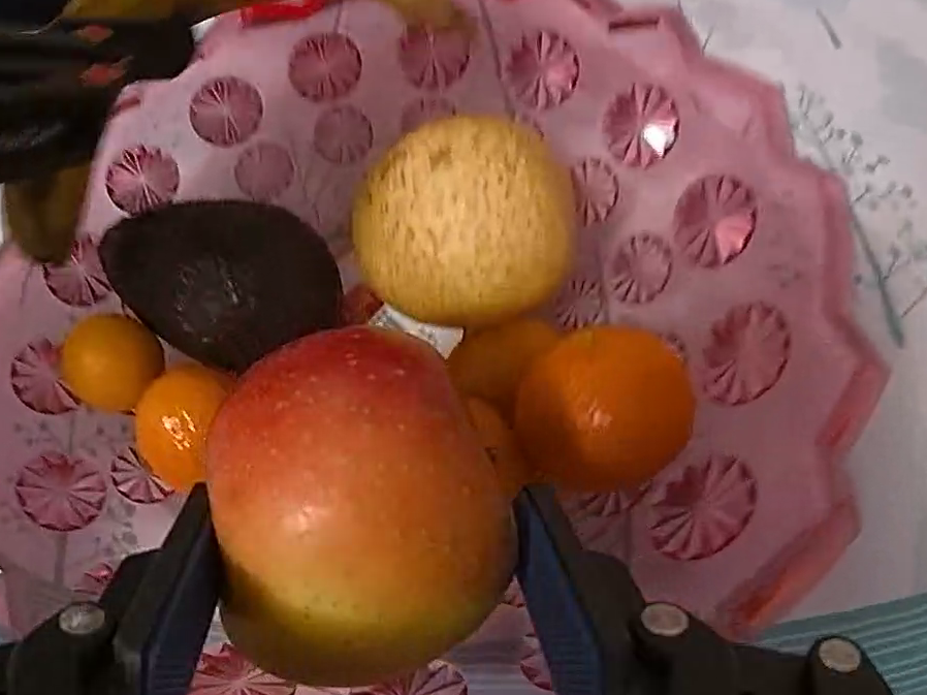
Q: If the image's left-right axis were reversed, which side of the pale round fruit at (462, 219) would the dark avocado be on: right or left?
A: right
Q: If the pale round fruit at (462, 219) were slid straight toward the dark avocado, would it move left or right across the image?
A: left
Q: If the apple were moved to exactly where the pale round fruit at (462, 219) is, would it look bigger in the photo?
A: no
